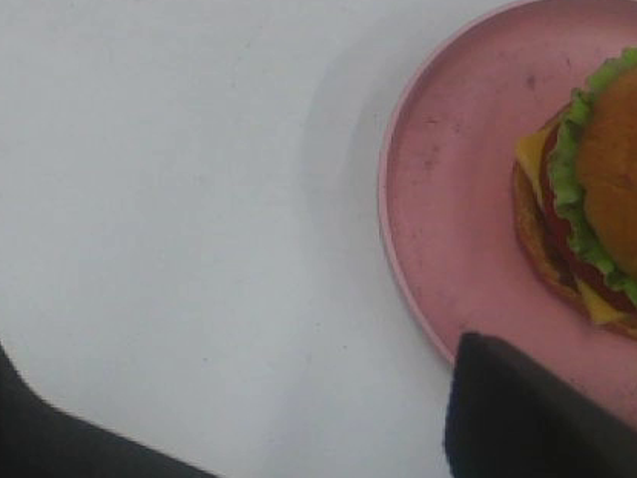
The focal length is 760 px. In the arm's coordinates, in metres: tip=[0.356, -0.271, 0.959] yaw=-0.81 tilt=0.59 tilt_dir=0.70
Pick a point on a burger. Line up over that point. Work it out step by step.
Burger: pixel (633, 200)
Spot straight below the gripper: (191, 378)
Offset right in the image ≈ 0.153 m
Offset up in the image ≈ 0.062 m
Image right, in the arm's axes = (cos(yaw), sin(yaw)) = (cos(-0.81), sin(-0.81)) = (0.689, -0.724)
Image up, in the arm's axes = (-sin(yaw), cos(yaw)) = (0.724, 0.689)
Move = offset right × image right + offset up × image up = 0.153 × (0.689, -0.724) + 0.062 × (0.724, 0.689) = (0.150, -0.068) m
Goal = tip + move = (0.356, -0.271) + (0.150, -0.068) = (0.506, -0.339) m
Distance to move = √(0.150² + (-0.068)²) = 0.165 m
Already lined up (within 0.02 m)? 0.165 ≥ 0.02, so no
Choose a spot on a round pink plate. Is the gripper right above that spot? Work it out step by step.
Round pink plate: pixel (456, 225)
Spot straight below the gripper: (191, 378)
Offset right in the image ≈ 0.121 m
Offset up in the image ≈ 0.068 m
Image right, in the arm's axes = (cos(yaw), sin(yaw)) = (cos(-0.81), sin(-0.81)) = (0.689, -0.724)
Image up, in the arm's axes = (-sin(yaw), cos(yaw)) = (0.724, 0.689)
Move = offset right × image right + offset up × image up = 0.121 × (0.689, -0.724) + 0.068 × (0.724, 0.689) = (0.133, -0.041) m
Goal = tip + move = (0.356, -0.271) + (0.133, -0.041) = (0.489, -0.312) m
Distance to move = √(0.133² + (-0.041)²) = 0.139 m
Lined up (within 0.02 m)? 0.139 ≥ 0.02, so no
